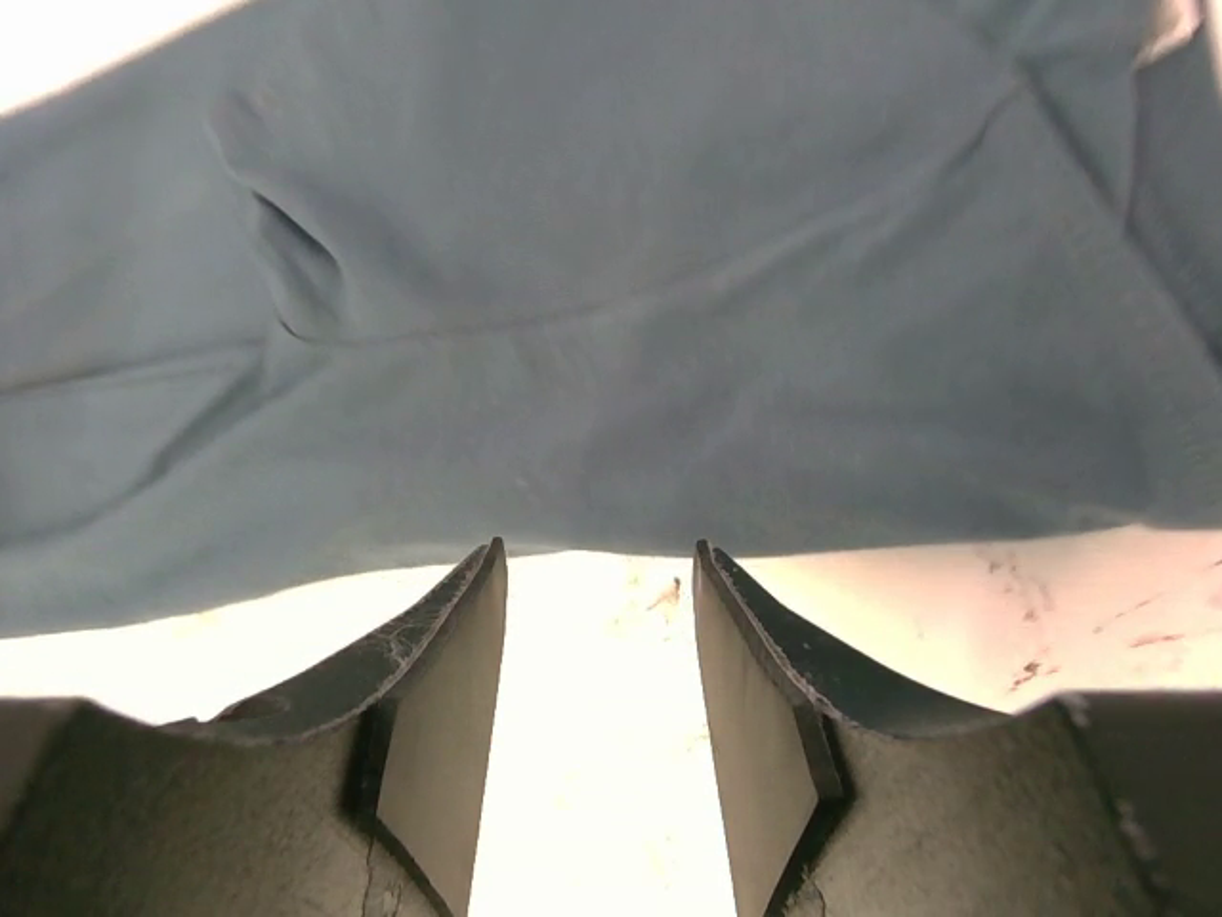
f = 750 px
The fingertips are 2.8 inches off the work surface.
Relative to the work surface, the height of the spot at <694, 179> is 0.0 inches.
